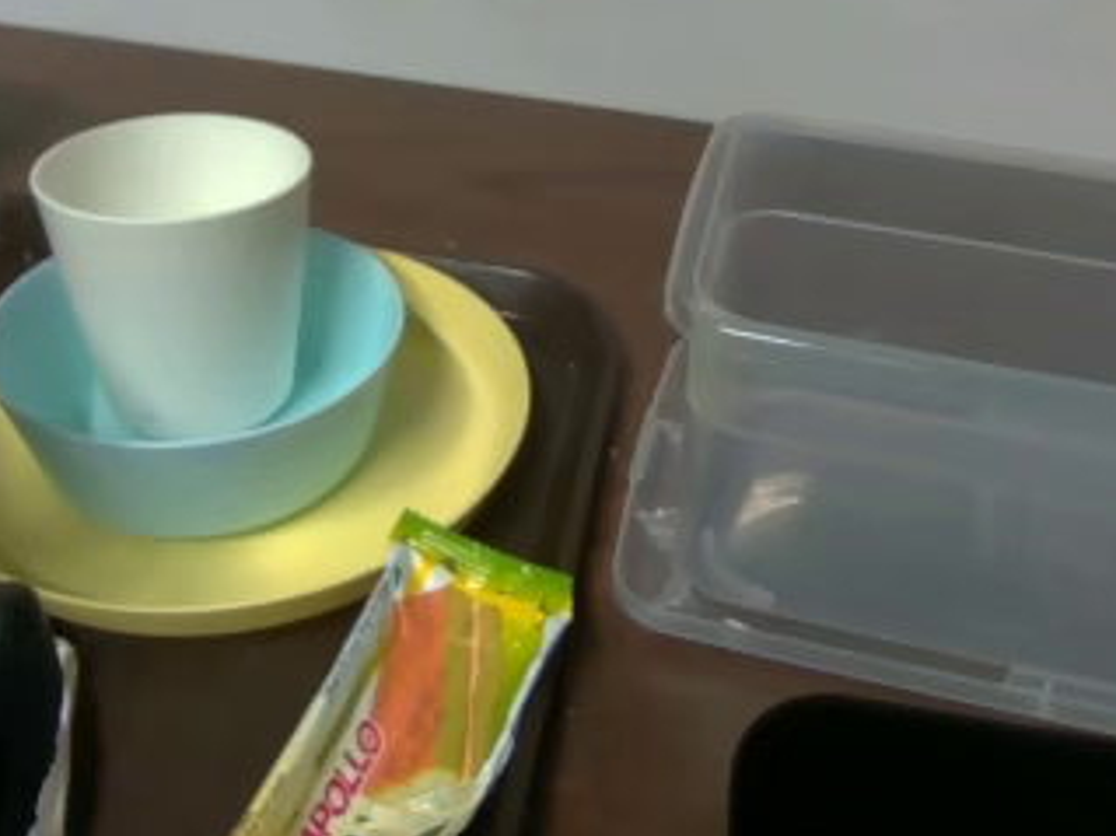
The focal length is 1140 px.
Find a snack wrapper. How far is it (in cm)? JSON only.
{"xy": [397, 757], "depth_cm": 25.1}
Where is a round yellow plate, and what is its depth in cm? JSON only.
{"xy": [246, 582], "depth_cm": 30.6}
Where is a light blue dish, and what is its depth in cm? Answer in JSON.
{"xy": [218, 484], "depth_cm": 29.7}
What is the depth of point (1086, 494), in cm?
26.6
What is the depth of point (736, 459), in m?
0.283
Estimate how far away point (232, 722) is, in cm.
27.1
